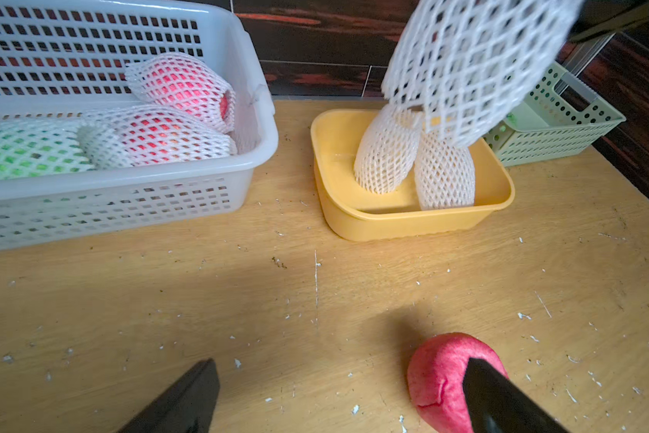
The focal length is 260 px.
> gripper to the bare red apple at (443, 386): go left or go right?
right
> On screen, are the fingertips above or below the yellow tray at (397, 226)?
below
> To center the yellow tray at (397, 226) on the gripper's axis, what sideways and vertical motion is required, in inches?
right 2.6 / down 1.5
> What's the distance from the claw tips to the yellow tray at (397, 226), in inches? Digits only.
8.0
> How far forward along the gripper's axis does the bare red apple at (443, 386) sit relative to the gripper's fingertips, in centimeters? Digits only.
5.3
